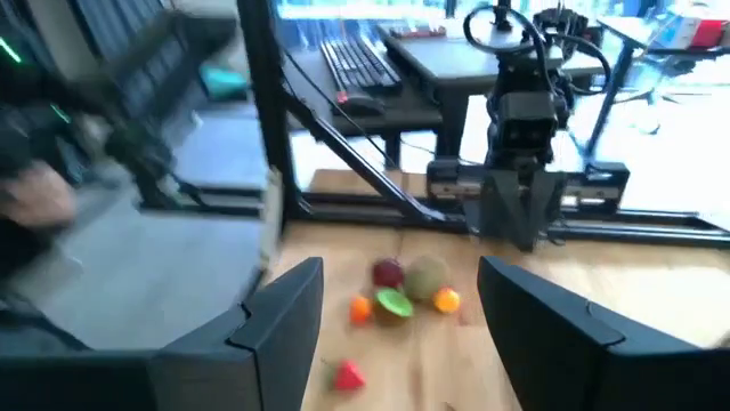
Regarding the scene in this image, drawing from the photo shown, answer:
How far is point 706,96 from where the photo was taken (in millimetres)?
2972

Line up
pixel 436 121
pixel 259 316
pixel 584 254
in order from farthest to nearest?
1. pixel 436 121
2. pixel 584 254
3. pixel 259 316

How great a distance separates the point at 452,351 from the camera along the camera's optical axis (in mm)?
444

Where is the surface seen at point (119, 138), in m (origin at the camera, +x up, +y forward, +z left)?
(0.102, 0.559, 0.387)

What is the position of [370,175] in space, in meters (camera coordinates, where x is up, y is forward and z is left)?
(0.047, 0.585, 0.003)

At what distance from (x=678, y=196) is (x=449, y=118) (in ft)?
1.500

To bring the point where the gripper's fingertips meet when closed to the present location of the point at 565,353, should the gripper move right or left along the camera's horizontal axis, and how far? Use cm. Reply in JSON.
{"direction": "right", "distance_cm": 2.5}

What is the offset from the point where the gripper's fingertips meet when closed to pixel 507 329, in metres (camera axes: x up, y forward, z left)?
(-0.011, -0.021, -0.022)

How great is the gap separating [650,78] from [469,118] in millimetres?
2975

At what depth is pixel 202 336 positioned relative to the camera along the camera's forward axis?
0.061 meters

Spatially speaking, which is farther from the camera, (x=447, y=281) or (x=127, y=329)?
(x=127, y=329)

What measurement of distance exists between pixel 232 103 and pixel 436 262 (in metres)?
3.361

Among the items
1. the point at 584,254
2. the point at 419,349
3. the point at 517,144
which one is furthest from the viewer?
the point at 584,254

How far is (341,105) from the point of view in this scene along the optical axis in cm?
83.8

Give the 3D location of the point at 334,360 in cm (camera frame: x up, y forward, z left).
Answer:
(-18.3, 43.6, 4.4)

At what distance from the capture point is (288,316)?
72 mm

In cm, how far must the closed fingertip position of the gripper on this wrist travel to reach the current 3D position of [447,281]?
41.1

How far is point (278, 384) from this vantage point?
0.068 metres

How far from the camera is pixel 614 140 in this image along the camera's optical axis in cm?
256.3

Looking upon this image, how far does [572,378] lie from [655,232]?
2.209 feet

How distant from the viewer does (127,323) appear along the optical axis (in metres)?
1.385

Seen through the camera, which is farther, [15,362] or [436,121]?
[436,121]

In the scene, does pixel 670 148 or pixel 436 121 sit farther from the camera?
pixel 670 148

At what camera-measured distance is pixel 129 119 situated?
0.557 meters

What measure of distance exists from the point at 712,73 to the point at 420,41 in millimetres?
3178

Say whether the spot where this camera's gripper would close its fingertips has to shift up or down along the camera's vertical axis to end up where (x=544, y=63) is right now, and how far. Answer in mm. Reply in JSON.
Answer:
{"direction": "up", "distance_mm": 161}

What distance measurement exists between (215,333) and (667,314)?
604mm
